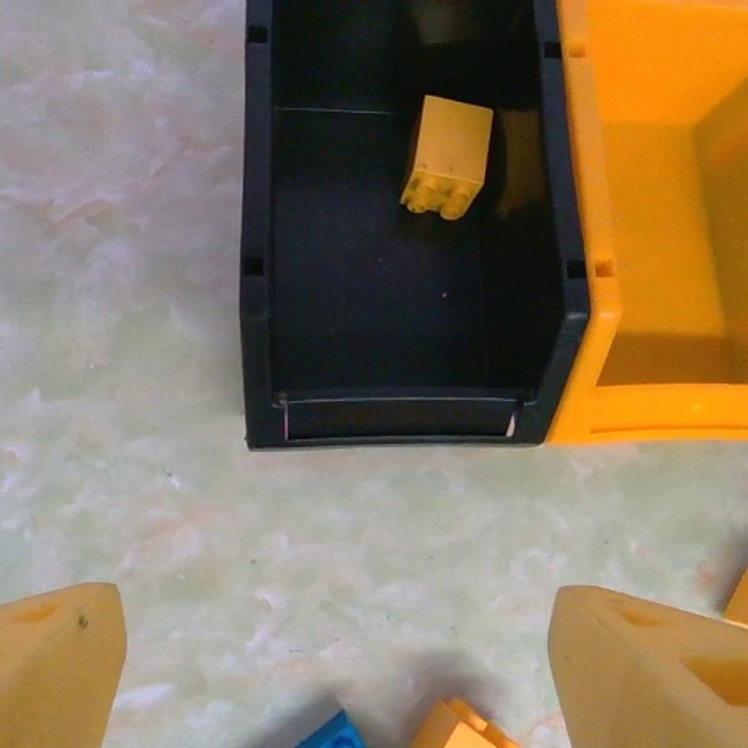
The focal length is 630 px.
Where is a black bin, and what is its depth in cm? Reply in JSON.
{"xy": [398, 327], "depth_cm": 28.6}
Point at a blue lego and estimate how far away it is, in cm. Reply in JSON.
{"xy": [335, 732], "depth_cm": 23.8}
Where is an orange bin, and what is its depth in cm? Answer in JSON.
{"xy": [705, 99], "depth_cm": 30.0}
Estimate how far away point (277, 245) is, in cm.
28.9
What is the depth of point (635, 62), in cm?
27.5
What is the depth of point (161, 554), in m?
0.261
